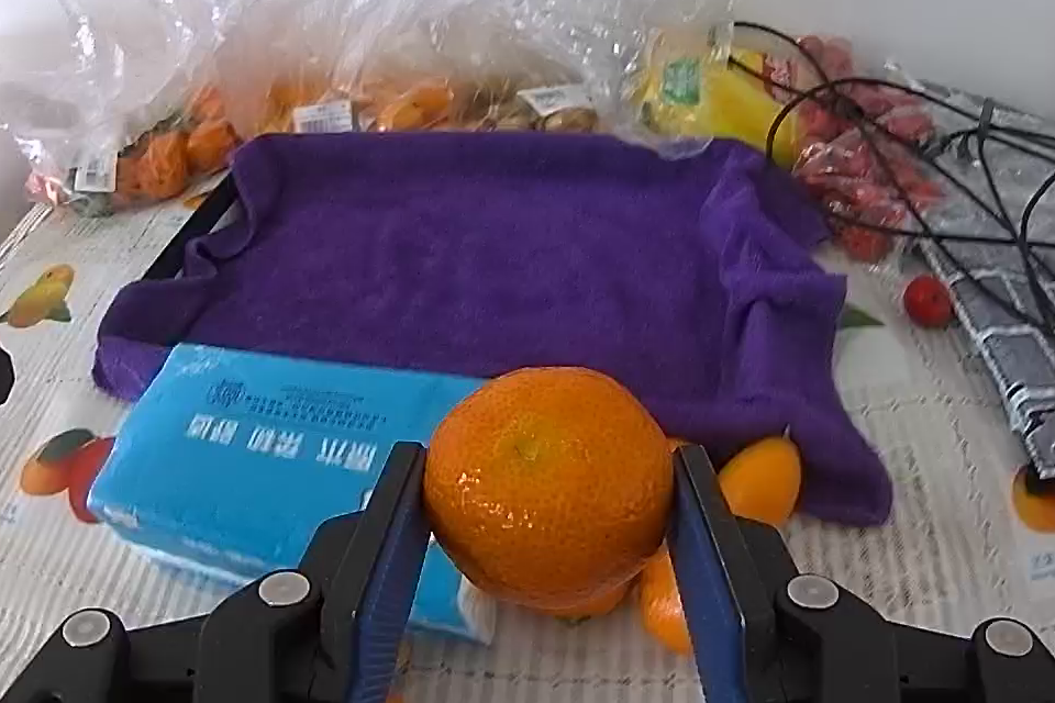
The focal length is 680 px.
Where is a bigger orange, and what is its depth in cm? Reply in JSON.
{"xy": [550, 487], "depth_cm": 9.5}
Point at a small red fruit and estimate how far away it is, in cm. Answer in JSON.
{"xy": [929, 303], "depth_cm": 31.2}
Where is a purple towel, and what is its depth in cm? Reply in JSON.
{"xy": [470, 254], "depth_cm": 37.9}
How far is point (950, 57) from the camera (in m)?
0.474
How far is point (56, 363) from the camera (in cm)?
33.9
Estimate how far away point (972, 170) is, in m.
0.363
